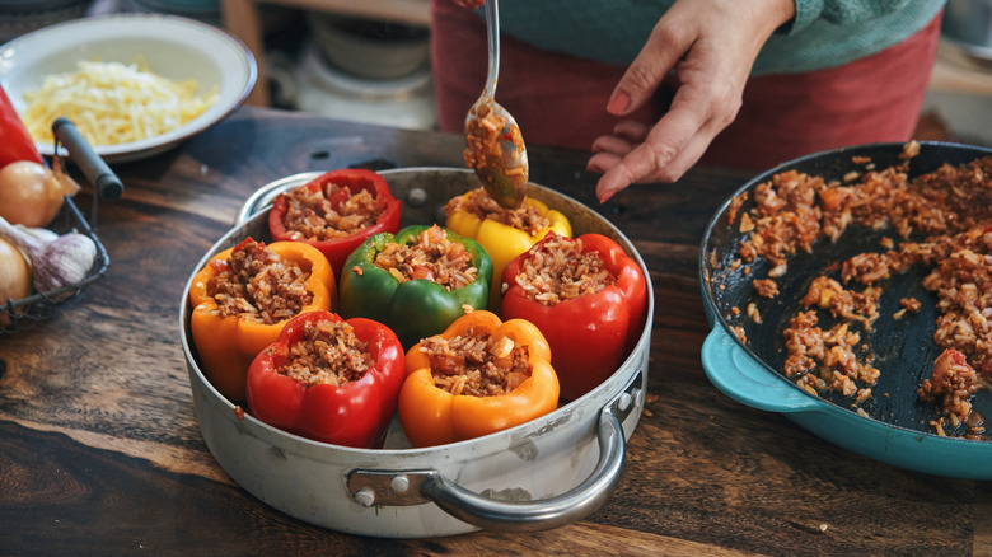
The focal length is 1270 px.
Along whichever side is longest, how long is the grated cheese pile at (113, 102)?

0.150 metres.

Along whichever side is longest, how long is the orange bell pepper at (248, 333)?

0.092 metres.

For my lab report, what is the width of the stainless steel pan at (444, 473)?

0.228 metres.

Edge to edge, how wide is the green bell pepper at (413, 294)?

0.089 metres.

